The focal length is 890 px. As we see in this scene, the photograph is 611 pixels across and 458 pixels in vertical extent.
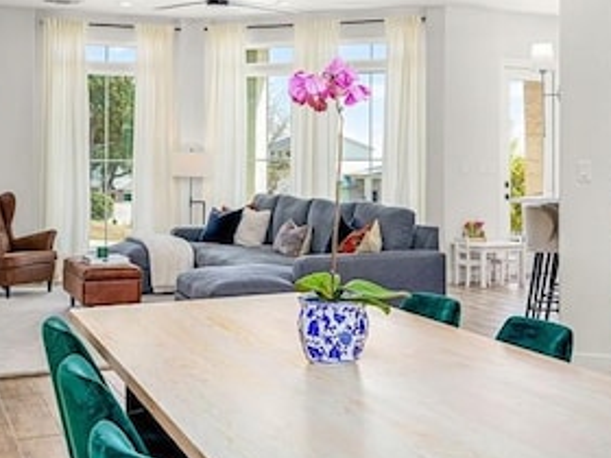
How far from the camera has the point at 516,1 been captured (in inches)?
355

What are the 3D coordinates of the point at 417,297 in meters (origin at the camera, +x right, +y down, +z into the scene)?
(0.41, 0.25, 3.21)

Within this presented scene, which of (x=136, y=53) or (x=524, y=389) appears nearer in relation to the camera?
(x=524, y=389)

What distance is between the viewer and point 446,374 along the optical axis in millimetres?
2078

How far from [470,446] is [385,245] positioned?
6.06 metres

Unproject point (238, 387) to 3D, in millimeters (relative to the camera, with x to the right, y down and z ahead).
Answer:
(-140, 341, 1988)

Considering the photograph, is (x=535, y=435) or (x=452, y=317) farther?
(x=452, y=317)

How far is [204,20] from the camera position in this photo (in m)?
10.6

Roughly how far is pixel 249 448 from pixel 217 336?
1.04 metres

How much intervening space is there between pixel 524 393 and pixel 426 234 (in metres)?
5.85

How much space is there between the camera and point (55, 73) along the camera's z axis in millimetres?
10261

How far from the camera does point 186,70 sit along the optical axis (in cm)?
1076

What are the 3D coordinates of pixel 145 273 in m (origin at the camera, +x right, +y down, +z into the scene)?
(-1.44, 0.39, 8.35)

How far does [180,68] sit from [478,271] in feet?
14.2

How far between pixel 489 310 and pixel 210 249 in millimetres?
2828

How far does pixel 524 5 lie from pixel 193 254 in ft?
14.2

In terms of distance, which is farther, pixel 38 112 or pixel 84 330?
pixel 38 112

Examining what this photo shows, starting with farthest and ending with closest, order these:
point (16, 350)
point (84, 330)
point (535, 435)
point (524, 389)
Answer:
point (16, 350) → point (84, 330) → point (524, 389) → point (535, 435)

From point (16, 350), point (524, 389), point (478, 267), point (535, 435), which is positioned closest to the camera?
point (535, 435)

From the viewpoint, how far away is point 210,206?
10.7 m

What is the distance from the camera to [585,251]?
16.9ft

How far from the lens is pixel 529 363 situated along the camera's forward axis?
7.11ft

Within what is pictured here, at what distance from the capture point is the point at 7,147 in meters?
10.2
